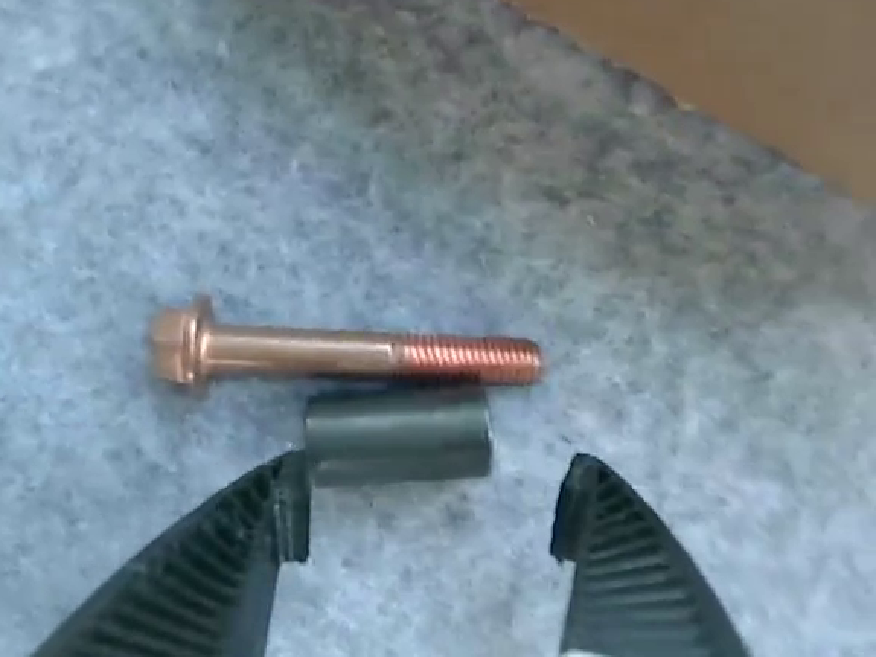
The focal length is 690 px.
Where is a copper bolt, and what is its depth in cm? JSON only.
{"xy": [345, 354], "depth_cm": 13.6}
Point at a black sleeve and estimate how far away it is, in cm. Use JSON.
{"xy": [399, 439], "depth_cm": 13.4}
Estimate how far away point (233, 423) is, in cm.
15.0
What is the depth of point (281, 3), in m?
0.149
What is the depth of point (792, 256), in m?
0.145
